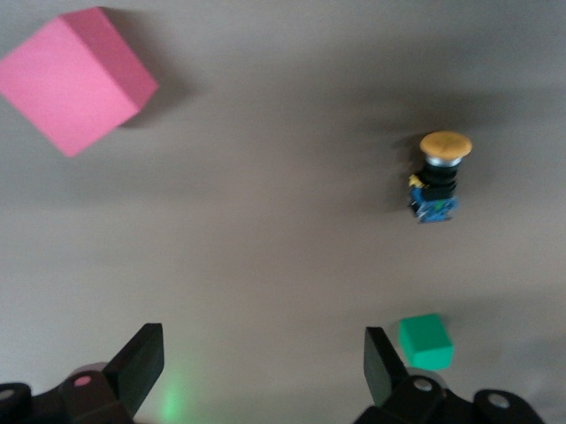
(1) Suppose the pink cube at pixel [76, 79] and the green cube at pixel [426, 341] were shifted, keeping their distances from the camera, so it looked straight through both. Which would be at the back, the green cube at pixel [426, 341] or the pink cube at pixel [76, 79]? Answer in JSON.
Solution: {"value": "the green cube"}
(2) On the horizontal interval spanning the centers of the pink cube at pixel [76, 79] and the button at pixel [439, 177], which end, right or left, is the pink cube at pixel [76, 79] at? Answer in JSON.
Solution: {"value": "left"}
(3) A vertical partition drawn in the image halfway between the green cube at pixel [426, 341] and the pink cube at pixel [76, 79] splits the picture in two. Which part holds the pink cube at pixel [76, 79]: right or left? Answer in JSON.
Solution: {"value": "left"}
(4) With y measured upward from the image's bottom edge, which of the pink cube at pixel [76, 79] or the button at pixel [439, 177] comes first when sorting by y descending? Answer in JSON.
Solution: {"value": "the pink cube"}
